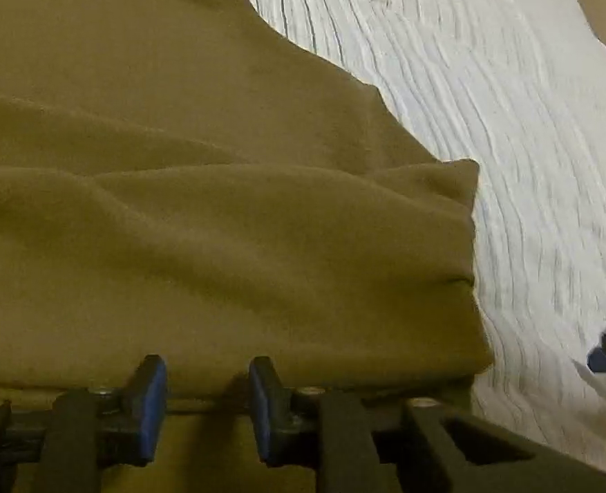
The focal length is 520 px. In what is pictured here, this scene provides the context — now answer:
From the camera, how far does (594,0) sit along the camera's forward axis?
1571 mm

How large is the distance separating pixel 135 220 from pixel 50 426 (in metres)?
0.092

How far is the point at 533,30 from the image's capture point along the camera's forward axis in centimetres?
60.6

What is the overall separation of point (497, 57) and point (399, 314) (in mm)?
398

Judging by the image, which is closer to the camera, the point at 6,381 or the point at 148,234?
the point at 6,381

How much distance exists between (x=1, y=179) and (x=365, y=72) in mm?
262

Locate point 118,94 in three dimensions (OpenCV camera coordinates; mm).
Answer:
(-83, -70, 220)

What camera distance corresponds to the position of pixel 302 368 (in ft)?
0.570

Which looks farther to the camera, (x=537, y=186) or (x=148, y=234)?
(x=537, y=186)

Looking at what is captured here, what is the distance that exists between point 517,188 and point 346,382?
267 mm

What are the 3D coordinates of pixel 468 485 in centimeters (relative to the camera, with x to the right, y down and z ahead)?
(2.6, 3.5, 6.8)

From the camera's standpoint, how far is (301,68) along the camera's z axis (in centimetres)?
28.8

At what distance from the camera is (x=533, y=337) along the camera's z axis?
12.19 inches

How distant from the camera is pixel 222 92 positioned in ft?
0.828

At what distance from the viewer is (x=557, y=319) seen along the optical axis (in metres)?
0.336

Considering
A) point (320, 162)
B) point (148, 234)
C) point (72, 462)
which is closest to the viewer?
point (72, 462)

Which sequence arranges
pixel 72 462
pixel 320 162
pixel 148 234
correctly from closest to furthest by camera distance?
pixel 72 462, pixel 148 234, pixel 320 162

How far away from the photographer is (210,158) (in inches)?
8.03

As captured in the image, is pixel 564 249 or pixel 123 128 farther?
pixel 564 249

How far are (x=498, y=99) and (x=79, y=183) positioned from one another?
0.394 m

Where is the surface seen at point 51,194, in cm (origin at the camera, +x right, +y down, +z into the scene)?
(-8.0, -1.7, 15.2)

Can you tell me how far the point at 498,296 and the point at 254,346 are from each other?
7.70 inches

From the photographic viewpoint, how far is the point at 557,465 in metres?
0.071
